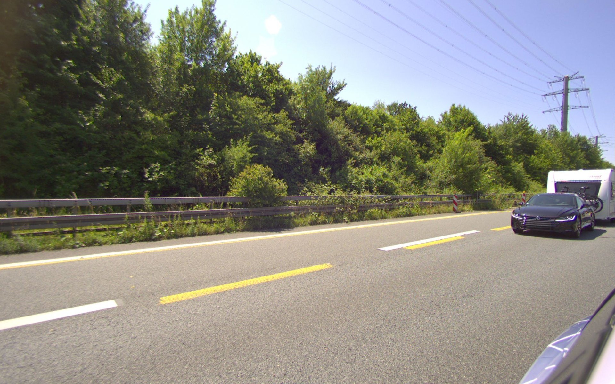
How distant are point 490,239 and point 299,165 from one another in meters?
10.8

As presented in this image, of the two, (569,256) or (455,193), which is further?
(455,193)

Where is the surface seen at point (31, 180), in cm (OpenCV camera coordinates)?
(-951, -26, 1113)

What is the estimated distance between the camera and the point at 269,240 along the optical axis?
361 inches

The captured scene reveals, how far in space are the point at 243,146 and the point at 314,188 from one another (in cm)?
458

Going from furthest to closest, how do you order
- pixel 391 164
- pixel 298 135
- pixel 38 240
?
pixel 391 164 > pixel 298 135 > pixel 38 240

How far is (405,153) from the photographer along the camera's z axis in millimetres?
25695

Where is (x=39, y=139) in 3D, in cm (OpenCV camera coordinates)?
(-1099, -196, 1323)

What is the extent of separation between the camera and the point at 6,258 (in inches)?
267

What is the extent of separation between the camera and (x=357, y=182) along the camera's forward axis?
59.3 ft

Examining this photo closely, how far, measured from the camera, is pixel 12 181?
11.2 m

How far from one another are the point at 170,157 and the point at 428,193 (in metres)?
18.8

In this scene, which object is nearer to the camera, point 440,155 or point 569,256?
point 569,256

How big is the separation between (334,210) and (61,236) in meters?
9.98

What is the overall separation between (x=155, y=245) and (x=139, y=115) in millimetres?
8739

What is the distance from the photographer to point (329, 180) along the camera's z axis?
58.6 ft

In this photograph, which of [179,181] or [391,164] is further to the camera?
[391,164]

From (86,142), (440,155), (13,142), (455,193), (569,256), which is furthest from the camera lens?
(440,155)

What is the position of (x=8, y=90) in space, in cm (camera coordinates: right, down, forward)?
(-981, -314, 1058)

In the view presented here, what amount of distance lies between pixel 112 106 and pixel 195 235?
29.4 ft

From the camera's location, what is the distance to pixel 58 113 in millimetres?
12455

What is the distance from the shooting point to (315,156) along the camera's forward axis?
1889 centimetres

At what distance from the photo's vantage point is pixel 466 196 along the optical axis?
27428 mm
